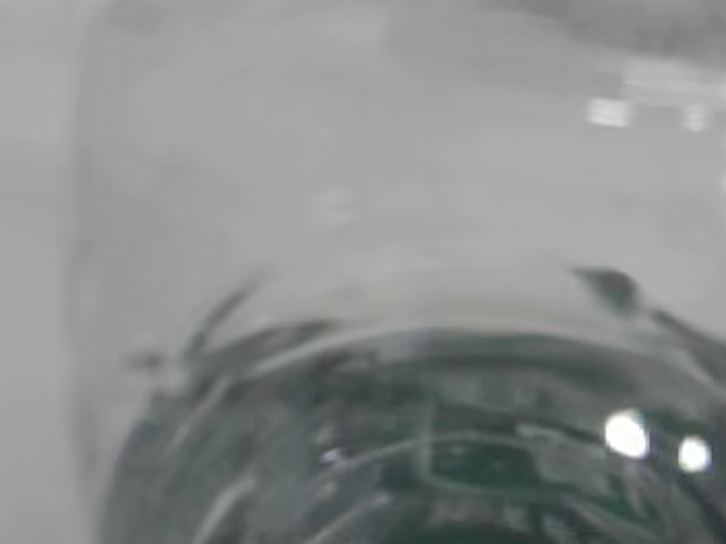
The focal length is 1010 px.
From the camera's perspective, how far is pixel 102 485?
0.719ft

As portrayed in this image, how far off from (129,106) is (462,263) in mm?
171

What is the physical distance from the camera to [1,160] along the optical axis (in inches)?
14.68

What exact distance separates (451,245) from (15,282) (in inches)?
5.17

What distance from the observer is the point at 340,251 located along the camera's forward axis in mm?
327

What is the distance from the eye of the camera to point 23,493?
215 millimetres

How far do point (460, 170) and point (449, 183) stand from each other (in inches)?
0.46

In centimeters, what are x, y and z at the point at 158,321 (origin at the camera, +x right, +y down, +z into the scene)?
(-5.5, 1.4, 28.1)

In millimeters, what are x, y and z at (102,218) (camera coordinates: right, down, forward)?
(-83, -17, 337)

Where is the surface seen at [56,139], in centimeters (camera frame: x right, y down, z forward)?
(-11.3, -4.9, 39.3)

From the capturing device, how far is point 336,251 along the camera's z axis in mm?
326

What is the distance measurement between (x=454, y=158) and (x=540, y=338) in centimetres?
13.3

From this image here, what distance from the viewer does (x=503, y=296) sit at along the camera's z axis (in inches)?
11.82

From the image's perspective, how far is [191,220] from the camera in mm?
338

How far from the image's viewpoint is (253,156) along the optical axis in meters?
0.384

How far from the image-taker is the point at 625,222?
35.3cm
